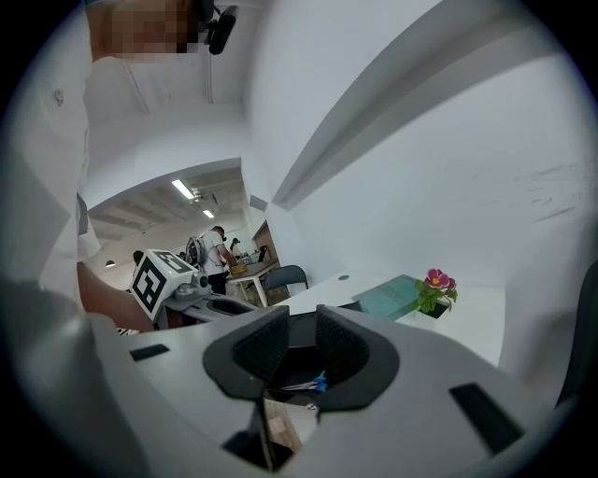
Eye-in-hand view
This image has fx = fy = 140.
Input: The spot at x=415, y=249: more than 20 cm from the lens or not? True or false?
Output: true
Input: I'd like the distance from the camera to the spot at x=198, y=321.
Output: around 12.7 cm
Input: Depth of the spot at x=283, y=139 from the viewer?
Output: around 76.4 cm
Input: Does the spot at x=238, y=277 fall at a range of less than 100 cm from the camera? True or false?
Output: false
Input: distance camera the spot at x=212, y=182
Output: around 276.8 cm
